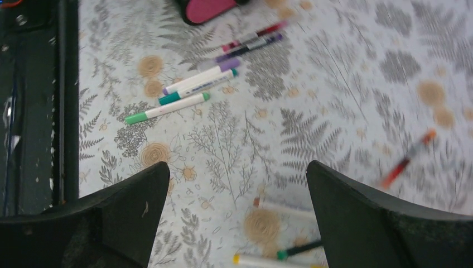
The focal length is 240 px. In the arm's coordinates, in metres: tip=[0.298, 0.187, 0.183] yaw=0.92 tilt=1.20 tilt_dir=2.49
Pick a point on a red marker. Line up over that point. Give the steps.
Red marker: pixel (430, 135)
Going straight down, the gripper lands at: (240, 193)
Gap right in the image ≈ 0.269 m
Gap up in the image ≈ 0.078 m
Image right, in the arm's axes = (cos(yaw), sin(yaw)) = (cos(0.92), sin(0.92)) = (0.606, 0.796)
Image up, in the arm's axes = (-sin(yaw), cos(yaw)) = (-0.796, 0.606)
Move = gap right * image right + gap up * image up = 0.269 * (0.606, 0.796) + 0.078 * (-0.796, 0.606) = (0.101, 0.261) m
Target = tip + move = (0.298, 0.187) + (0.101, 0.261) = (0.399, 0.448) m
Length of the move = sqrt(0.101^2 + 0.261^2) = 0.280 m
Lined up before the move (within 0.02 m)? 0.280 >= 0.02, so no
